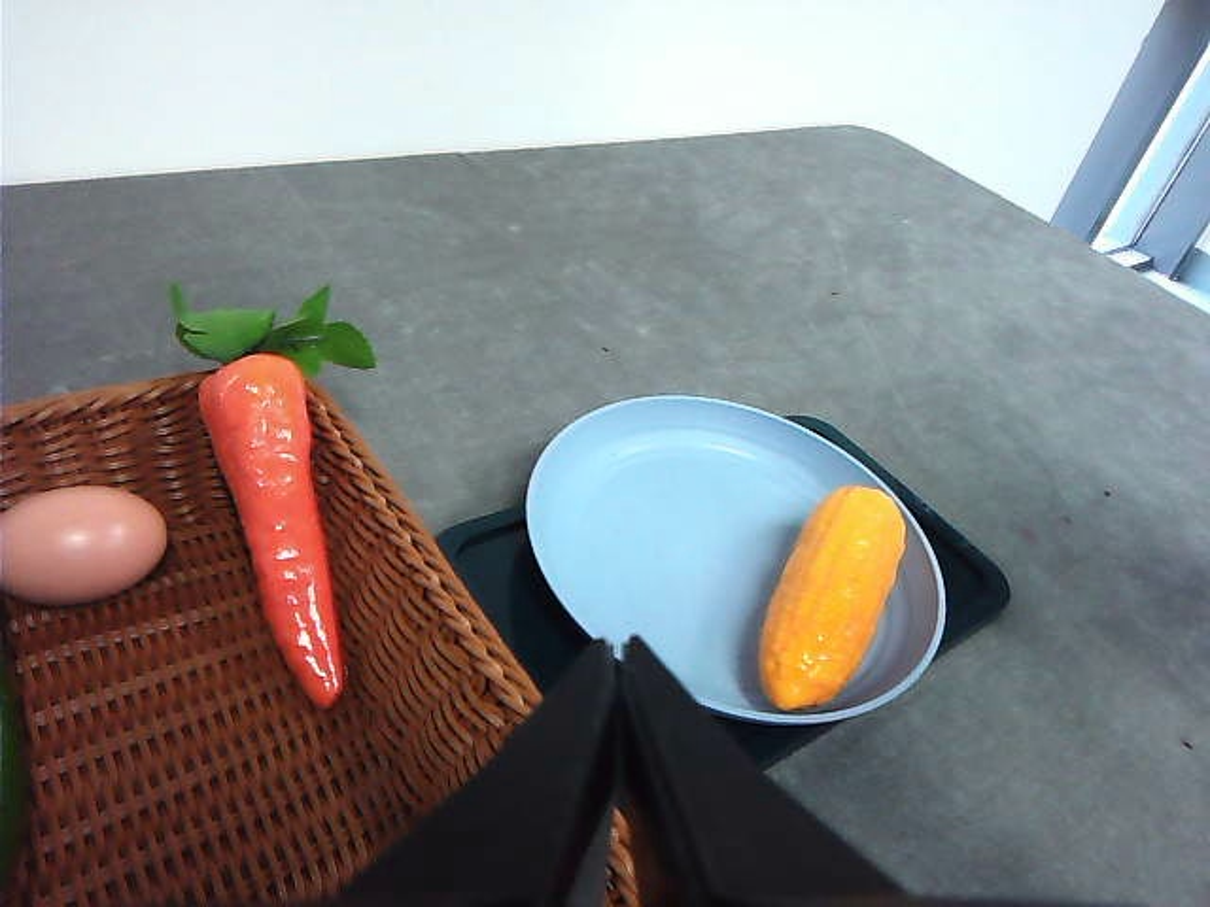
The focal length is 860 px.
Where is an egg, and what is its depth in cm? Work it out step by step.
Pixel: (76, 545)
Edges: (84, 486), (84, 603)
Size in pixels = 603 − 486 = 117 px
Actual size ≈ 4.3 cm
Distance from the camera = focal length × actual size / size in pixels = 860 × 4.3 / 117 = 31.6 cm
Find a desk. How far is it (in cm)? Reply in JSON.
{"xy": [757, 248], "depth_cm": 72.5}
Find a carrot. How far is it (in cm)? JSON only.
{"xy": [275, 513], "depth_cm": 32.3}
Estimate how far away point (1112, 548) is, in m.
0.51
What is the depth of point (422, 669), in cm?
30.1
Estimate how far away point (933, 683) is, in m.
0.40
